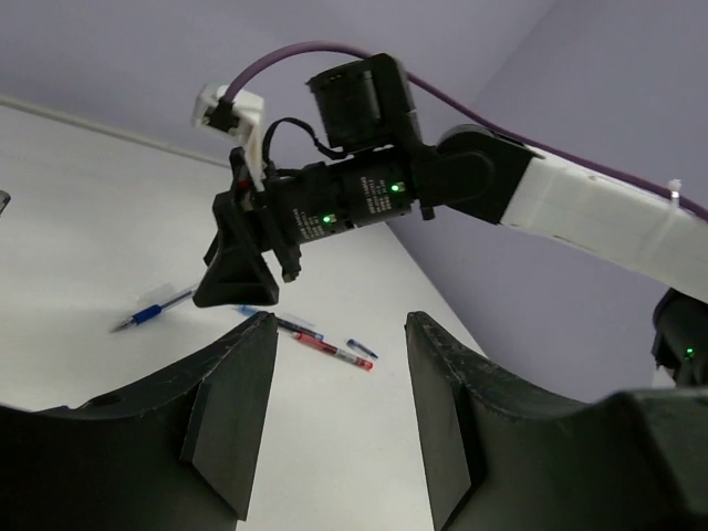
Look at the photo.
the red pen at (303, 337) camera range (metres): 0.53
the red pen at (303, 337) lateral side vs the fingertips: left
the blue pen at (151, 312) approach-axis distance ahead of gripper (metres): 0.15
hand lateral shift for the blue pen at (151, 312) (metres): 0.19 left
